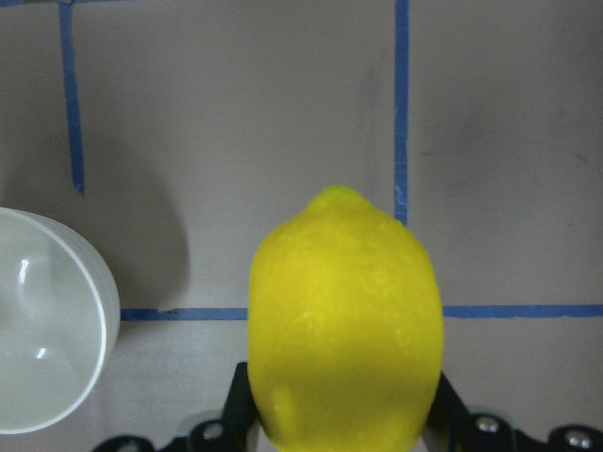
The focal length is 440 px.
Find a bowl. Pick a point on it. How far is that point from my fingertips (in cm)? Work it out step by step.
Where the fingertips would meet: pixel (335, 383), depth ≈ 16.0 cm
Bowl: pixel (59, 300), depth ≈ 34.6 cm
Forward = object depth − fingertip depth = 34.6 − 16.0 = 18.6 cm
Right of the fingertips ≈ -20.5 cm
Down from the fingertips ≈ 0.2 cm
Straight-line distance = √(forward² + right² + down²) = √(18.6² + (-20.5)² + 0.2²) = 27.7 cm
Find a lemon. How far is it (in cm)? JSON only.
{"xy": [346, 330], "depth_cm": 12.0}
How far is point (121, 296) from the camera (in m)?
0.347
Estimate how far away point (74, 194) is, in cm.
33.6
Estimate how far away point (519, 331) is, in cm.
33.6
